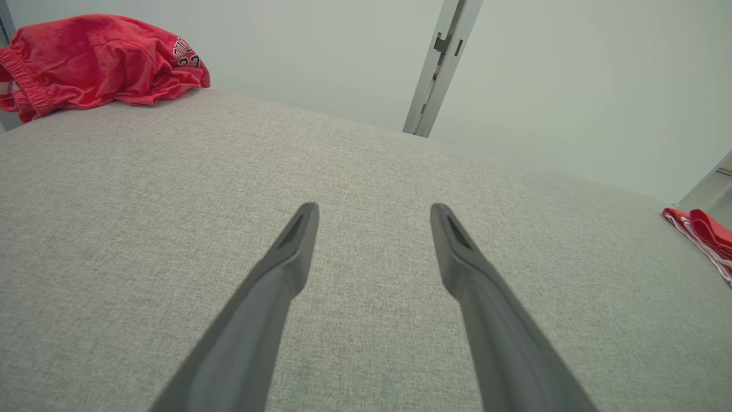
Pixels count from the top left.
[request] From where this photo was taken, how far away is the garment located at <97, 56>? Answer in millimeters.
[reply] 298 millimeters
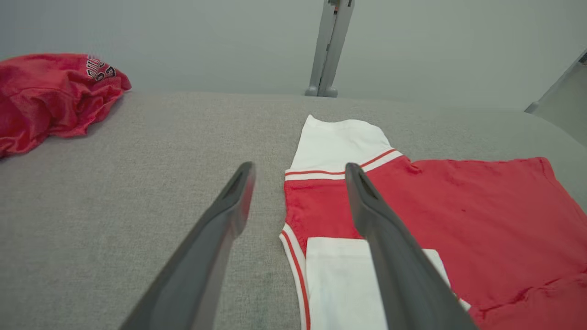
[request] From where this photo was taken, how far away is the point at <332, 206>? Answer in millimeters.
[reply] 244 millimeters
